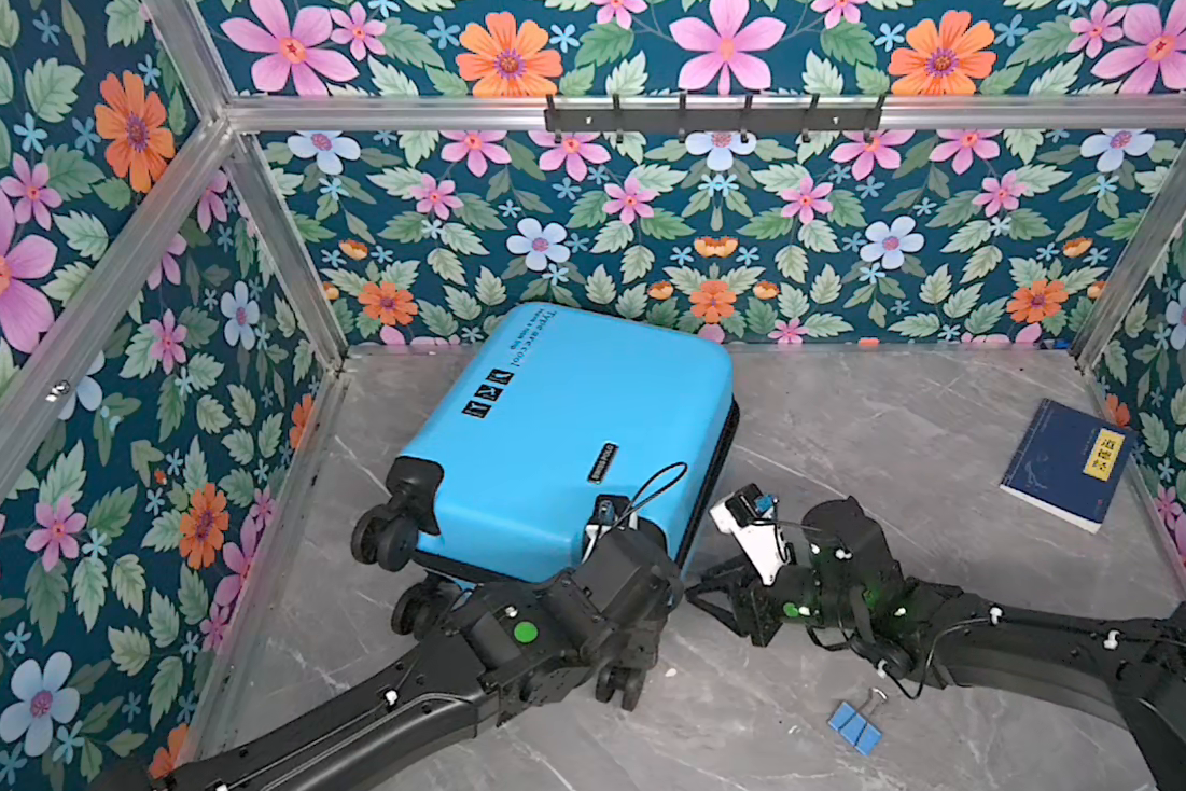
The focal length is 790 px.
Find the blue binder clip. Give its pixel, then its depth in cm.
(857, 726), 84.7 cm
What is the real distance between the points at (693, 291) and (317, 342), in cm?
58.3
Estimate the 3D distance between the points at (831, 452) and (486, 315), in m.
0.55
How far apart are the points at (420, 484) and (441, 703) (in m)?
0.36
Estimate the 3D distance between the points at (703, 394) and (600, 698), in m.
0.35
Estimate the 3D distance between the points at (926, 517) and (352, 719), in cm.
77.6
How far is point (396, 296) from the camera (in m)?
1.18
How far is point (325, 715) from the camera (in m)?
0.47
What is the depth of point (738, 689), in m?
0.90
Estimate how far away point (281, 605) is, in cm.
96.0
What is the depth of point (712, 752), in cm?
85.1
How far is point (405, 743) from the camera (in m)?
0.47
